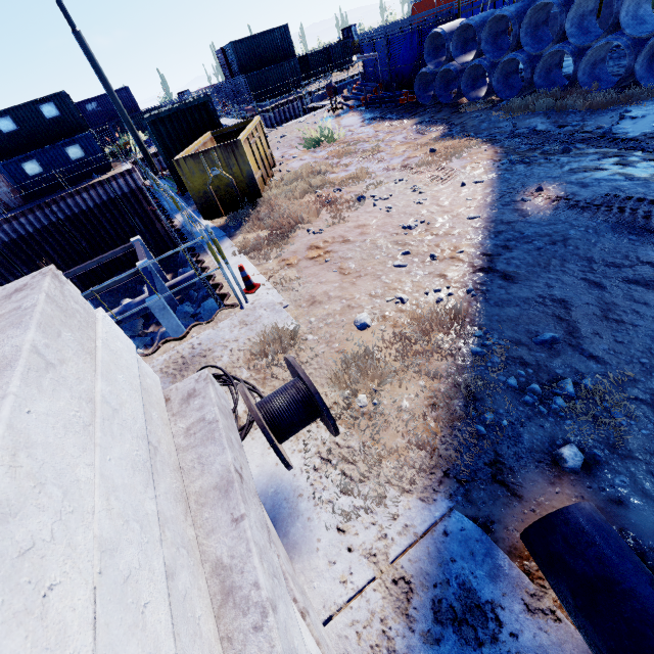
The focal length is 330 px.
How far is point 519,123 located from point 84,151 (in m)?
27.5

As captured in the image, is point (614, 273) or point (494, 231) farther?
point (494, 231)

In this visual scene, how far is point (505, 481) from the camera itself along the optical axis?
250cm

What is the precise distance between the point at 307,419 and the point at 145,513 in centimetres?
191

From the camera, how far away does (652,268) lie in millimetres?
3797

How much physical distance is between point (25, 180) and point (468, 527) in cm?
3164

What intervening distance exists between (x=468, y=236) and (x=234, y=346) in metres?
4.02

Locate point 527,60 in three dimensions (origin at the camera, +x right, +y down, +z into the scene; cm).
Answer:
(588, -779, 957)

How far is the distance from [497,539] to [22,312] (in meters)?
2.96

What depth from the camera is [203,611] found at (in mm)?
1069

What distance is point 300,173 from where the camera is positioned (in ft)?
34.4

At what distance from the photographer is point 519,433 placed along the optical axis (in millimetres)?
2709

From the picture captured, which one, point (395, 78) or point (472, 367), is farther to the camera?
point (395, 78)

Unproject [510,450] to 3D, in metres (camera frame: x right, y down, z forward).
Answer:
(1.48, 1.00, 2.64)

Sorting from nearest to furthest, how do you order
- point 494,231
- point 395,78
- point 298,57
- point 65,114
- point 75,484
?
point 75,484 < point 494,231 < point 395,78 < point 65,114 < point 298,57

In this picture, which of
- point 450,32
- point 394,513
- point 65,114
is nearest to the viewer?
point 394,513

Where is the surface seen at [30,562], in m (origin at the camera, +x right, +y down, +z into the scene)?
(-0.55, 0.43, 0.60)

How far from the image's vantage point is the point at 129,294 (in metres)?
25.0

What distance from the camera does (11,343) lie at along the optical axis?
102 centimetres

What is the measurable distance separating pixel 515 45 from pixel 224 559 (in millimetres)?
13983

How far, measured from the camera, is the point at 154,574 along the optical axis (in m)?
0.92

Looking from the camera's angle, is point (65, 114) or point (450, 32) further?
point (65, 114)

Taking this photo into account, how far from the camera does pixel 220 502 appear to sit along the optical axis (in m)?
1.42
